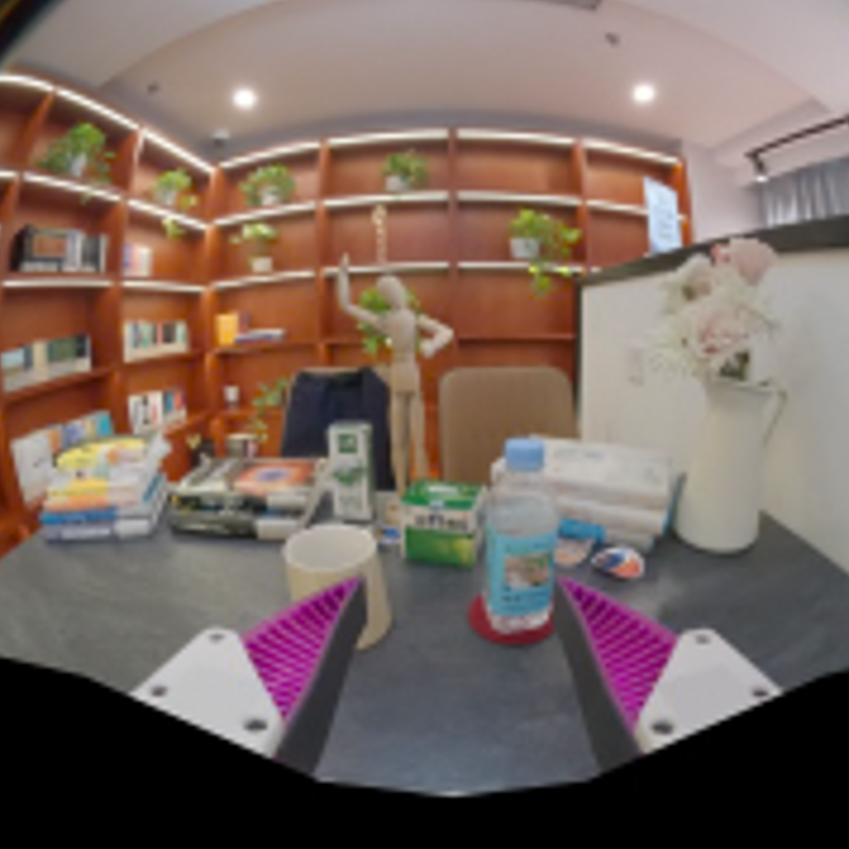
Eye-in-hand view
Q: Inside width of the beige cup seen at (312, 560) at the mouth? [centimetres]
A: 7.3 centimeters
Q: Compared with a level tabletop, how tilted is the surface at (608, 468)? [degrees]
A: 3 degrees
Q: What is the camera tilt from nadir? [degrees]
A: 76 degrees
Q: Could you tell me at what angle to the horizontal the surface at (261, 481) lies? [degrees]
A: 2 degrees
